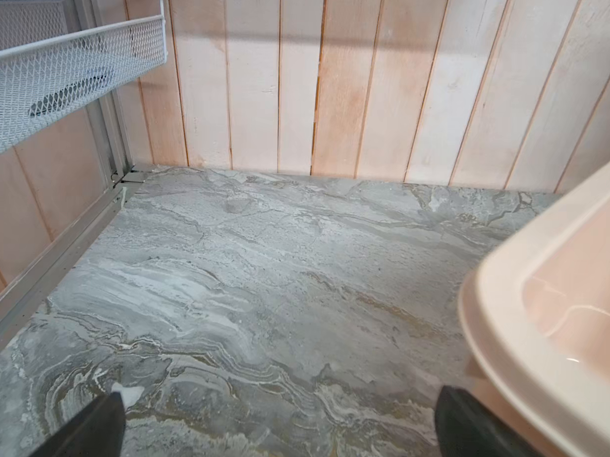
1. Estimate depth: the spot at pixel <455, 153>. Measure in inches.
18.4 inches
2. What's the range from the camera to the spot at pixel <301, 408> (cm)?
21.3 centimetres
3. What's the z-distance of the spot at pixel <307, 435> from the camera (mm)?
202 millimetres
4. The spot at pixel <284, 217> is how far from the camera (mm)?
370 millimetres
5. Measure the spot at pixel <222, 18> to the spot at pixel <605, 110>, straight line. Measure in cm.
48.2 centimetres
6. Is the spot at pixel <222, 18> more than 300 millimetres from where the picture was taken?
Yes
